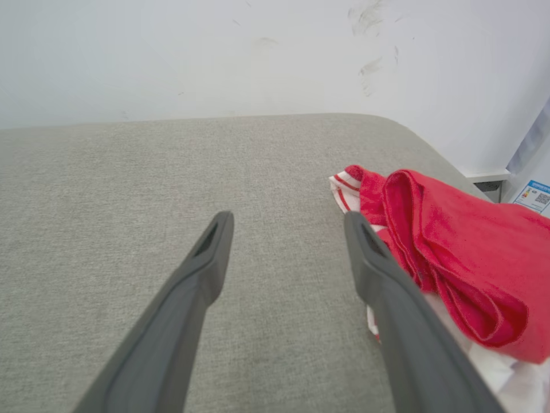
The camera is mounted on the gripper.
Let me know the depth of the garment at x=493, y=270. Use metres. 0.152 m
What's the distance to the surface at x=425, y=25 from the camera position, in metres? 0.505 m
What's the range from the camera to the surface at x=521, y=317, in metres? 0.119 m
The surface at x=204, y=396 from the garment at x=493, y=270, distance, in metres? 0.171 m
Checking: how far is the surface at x=237, y=133 from my camera right now, in metres? 0.348 m
The surface at x=221, y=136 or the surface at x=204, y=396: which one is farther away from the camera? the surface at x=221, y=136
How far do you reckon the surface at x=237, y=133 is from the surface at x=221, y=136, in metres? 0.021 m
Could you work out the distance between the surface at x=521, y=317 and the surface at x=425, y=25, in metres? 0.581 m
